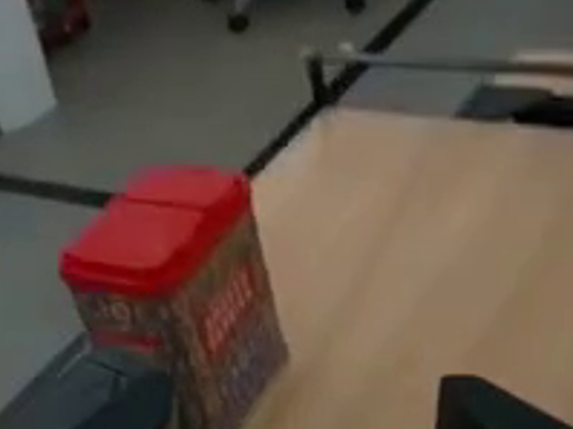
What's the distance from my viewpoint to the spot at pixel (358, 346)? around 1.2 ft
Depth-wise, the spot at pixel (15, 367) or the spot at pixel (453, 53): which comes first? the spot at pixel (15, 367)
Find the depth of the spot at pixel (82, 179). around 7.9 ft
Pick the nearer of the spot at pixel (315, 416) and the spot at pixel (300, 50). the spot at pixel (315, 416)
